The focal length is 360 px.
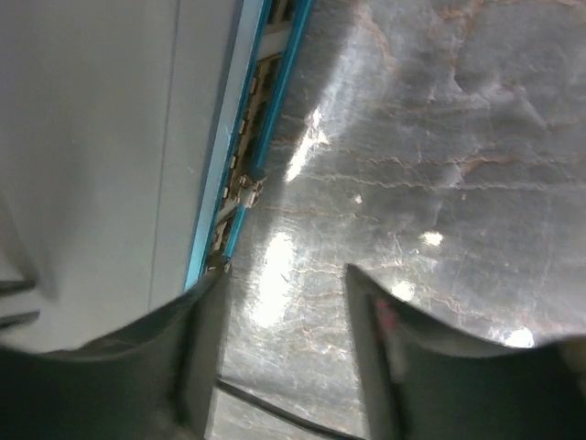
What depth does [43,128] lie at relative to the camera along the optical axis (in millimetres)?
131

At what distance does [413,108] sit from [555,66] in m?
0.04

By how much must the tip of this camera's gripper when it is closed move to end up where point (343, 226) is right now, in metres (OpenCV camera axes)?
(0.025, -0.018, 0.008)

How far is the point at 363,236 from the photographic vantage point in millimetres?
156

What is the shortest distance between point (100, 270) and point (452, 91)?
6.60 inches

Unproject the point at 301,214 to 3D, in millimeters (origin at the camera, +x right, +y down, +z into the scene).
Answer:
(5, -3, 163)

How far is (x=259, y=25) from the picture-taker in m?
0.08

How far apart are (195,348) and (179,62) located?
0.07 m

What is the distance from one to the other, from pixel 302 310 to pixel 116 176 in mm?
119

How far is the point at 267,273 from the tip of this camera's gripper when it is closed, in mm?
47

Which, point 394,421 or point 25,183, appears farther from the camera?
point 25,183

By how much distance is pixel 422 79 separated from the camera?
0.11 meters

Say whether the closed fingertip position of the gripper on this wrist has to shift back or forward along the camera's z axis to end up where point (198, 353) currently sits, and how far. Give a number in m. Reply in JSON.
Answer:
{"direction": "back", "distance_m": 0.059}

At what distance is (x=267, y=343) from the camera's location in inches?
9.10

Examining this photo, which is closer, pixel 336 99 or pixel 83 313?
pixel 336 99

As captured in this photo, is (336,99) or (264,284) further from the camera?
(264,284)

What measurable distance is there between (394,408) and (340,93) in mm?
99

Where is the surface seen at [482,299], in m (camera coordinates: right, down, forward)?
(0.080, 0.033, 0.148)

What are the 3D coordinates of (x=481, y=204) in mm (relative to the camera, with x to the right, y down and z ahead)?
(68, -6, 128)

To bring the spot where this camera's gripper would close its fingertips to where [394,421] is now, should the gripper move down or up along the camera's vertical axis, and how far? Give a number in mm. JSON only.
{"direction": "down", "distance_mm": 21}

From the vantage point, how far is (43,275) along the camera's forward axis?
0.657 feet

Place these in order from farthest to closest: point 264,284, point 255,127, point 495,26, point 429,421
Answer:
point 264,284 → point 255,127 → point 495,26 → point 429,421

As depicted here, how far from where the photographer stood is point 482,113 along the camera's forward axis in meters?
0.11

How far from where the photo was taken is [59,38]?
0.10 metres

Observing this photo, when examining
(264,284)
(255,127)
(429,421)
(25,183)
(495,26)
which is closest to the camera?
(429,421)

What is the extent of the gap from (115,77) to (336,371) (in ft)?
0.63

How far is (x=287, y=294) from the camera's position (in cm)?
19.7
